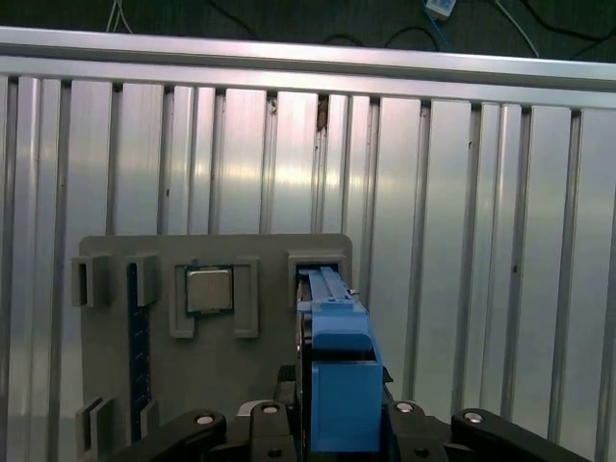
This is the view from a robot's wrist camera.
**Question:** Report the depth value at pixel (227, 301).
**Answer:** About 11.2 inches

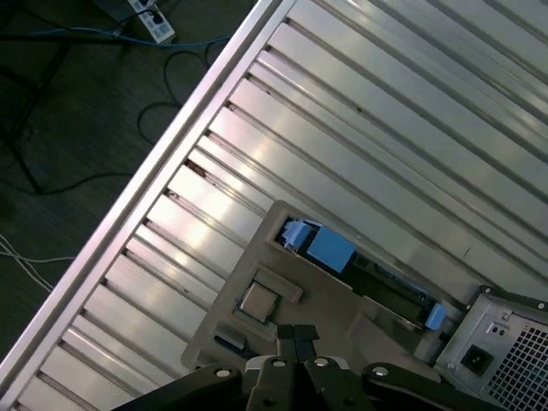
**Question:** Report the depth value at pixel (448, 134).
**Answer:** About 15.6 inches

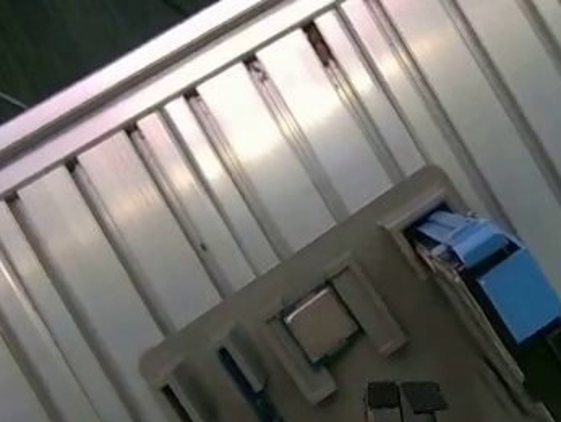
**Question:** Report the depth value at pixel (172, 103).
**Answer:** About 15.1 inches

